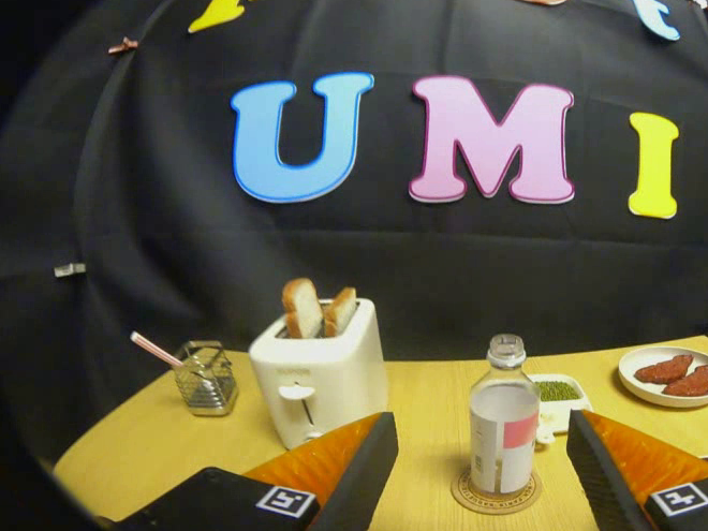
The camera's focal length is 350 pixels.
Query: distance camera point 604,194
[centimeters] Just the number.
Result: 61.8
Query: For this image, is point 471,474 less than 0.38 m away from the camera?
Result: Yes.
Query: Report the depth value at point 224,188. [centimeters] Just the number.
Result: 69.2
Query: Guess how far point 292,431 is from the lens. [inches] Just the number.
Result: 13.8
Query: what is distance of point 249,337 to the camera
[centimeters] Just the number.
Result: 72.9
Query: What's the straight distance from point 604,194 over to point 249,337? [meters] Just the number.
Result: 0.861
